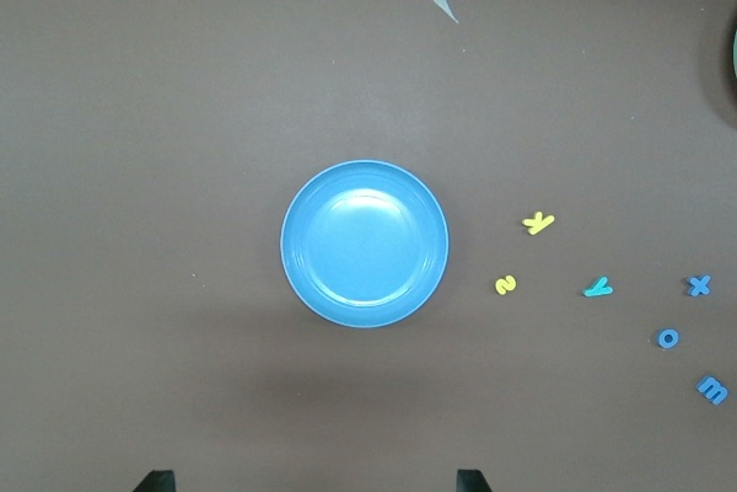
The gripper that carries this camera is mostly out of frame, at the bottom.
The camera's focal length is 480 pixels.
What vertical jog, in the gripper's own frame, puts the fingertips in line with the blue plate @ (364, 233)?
up by 0.107 m

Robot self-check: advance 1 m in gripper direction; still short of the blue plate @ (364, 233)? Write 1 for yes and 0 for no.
0

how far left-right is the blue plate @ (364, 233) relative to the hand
right by 0.029 m

